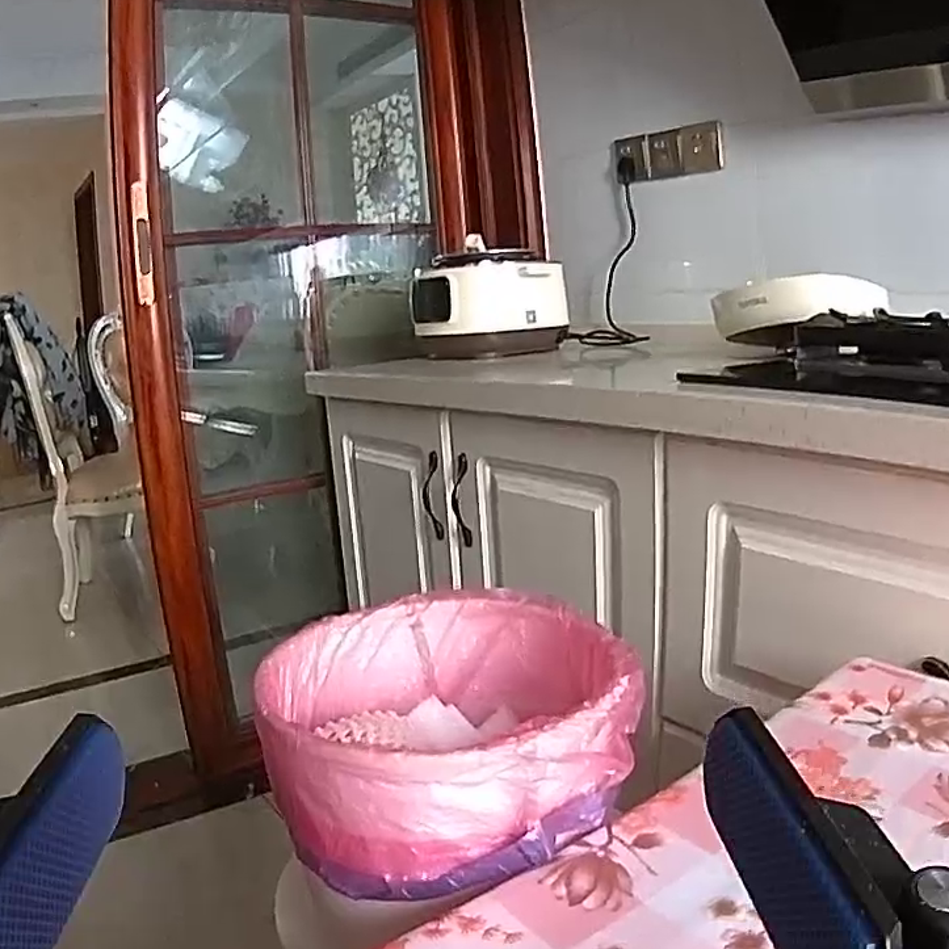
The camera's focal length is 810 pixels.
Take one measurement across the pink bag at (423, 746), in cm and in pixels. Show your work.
Real size ≈ 22.5 cm
Edges: (270, 780), (643, 699)
Size in pixels = √((643 - 270)² + (780 - 699)²) = 382 px
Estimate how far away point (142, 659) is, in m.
2.260
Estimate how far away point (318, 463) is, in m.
1.658
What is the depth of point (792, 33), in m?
0.917
